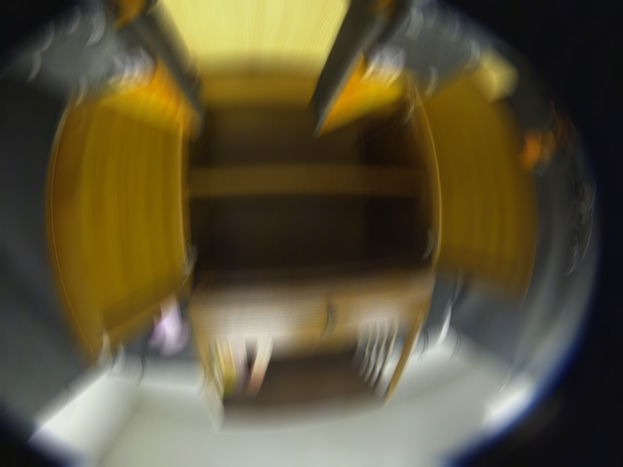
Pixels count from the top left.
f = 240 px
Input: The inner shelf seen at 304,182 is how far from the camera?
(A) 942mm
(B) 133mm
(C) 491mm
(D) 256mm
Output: C
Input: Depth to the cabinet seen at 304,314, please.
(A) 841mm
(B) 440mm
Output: B
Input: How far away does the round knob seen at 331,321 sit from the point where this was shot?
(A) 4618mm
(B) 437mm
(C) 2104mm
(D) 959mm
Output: B
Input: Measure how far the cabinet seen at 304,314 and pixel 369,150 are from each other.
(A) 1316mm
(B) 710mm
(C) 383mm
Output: B
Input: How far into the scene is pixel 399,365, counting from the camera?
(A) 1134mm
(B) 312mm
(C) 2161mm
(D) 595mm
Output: D
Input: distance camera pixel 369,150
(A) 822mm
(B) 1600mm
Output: A
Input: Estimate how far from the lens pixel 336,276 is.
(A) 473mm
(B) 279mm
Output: A
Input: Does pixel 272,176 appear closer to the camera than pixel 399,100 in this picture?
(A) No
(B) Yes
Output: B
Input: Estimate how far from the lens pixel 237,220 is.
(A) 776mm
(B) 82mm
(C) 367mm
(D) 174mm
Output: A
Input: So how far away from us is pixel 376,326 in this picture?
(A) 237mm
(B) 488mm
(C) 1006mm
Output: B
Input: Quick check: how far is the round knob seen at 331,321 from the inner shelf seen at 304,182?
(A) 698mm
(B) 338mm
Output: B
